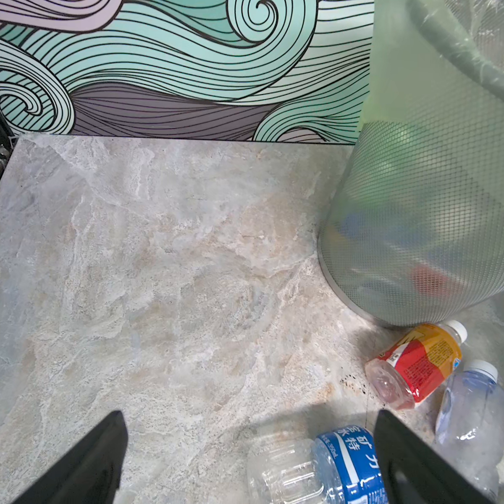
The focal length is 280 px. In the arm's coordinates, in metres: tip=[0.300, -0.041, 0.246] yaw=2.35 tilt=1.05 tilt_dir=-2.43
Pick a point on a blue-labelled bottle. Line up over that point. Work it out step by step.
Blue-labelled bottle: pixel (334, 462)
Spot straight below the gripper: (223, 442)
Offset right in the picture ≈ 0.103 m
Offset up in the picture ≈ -0.017 m
Picture right, in the arm's axes = (cos(yaw), sin(yaw)) = (cos(2.35), sin(2.35)) = (-0.703, 0.711)
Picture up, in the arm's axes = (-sin(yaw), cos(yaw)) = (-0.711, -0.703)
Move = offset right × picture right + offset up × picture up = 0.103 × (-0.703, 0.711) + (-0.017) × (-0.711, -0.703) = (-0.060, 0.085) m
Goal = tip + move = (0.300, -0.041) + (-0.060, 0.085) = (0.240, 0.044) m
Length of the move = √((-0.060)² + 0.085²) = 0.104 m
Already lined up (within 0.02 m)? 0.104 ≥ 0.02, so no
